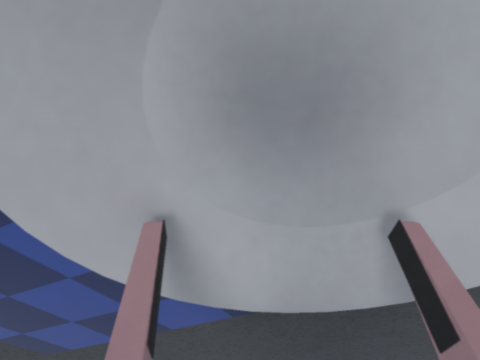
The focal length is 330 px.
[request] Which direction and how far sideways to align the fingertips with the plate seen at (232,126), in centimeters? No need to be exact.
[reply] left: 2 centimeters
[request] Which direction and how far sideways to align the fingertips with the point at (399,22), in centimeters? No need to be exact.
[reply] right: 2 centimeters
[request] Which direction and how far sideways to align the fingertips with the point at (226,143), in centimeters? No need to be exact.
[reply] left: 2 centimeters
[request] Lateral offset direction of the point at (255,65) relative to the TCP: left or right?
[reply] left
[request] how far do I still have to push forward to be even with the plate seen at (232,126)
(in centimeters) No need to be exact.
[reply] 1 centimeter
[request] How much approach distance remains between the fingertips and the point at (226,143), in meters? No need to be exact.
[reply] 0.01 meters
